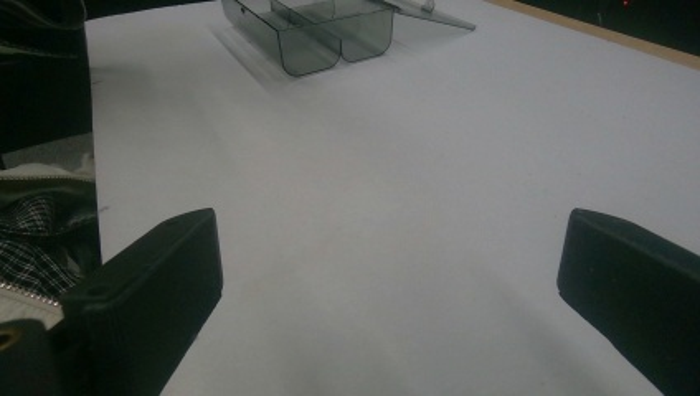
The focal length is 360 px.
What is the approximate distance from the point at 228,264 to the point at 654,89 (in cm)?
37.9

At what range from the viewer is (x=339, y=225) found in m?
0.202

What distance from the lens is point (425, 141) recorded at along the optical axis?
0.261 metres

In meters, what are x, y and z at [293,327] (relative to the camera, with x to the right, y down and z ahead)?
(-0.025, 0.057, 0.157)

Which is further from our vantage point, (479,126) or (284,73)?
(284,73)

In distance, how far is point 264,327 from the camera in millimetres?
157

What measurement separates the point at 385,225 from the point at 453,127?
4.55 inches

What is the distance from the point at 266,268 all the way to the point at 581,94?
0.303m

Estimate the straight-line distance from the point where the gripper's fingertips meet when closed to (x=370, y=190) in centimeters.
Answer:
11.0

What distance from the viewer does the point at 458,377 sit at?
141 mm

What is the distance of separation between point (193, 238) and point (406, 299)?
113 millimetres

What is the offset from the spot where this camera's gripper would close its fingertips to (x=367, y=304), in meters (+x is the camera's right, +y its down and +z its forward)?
(-0.001, 0.043, 0.052)

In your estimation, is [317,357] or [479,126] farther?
[479,126]

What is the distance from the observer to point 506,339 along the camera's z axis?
0.152 meters

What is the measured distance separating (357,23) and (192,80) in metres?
0.165

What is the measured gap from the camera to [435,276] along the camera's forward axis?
0.577 feet

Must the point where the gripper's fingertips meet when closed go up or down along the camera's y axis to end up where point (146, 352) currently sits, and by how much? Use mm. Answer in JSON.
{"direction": "down", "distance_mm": 21}

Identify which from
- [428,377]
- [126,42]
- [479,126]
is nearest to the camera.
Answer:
[428,377]

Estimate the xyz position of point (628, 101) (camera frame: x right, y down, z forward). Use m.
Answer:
(0.235, -0.081, 0.301)

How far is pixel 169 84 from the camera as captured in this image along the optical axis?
332 mm

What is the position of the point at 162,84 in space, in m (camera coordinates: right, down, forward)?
(-0.174, -0.105, 0.332)

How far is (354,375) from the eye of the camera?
0.142 metres

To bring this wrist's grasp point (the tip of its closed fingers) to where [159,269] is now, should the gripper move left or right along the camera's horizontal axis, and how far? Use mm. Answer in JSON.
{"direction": "left", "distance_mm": 44}

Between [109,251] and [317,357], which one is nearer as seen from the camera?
[317,357]

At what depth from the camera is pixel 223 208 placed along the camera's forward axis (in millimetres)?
212

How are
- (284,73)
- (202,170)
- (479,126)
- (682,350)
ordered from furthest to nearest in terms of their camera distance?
(284,73) → (479,126) → (202,170) → (682,350)

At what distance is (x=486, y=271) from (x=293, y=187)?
0.399 feet
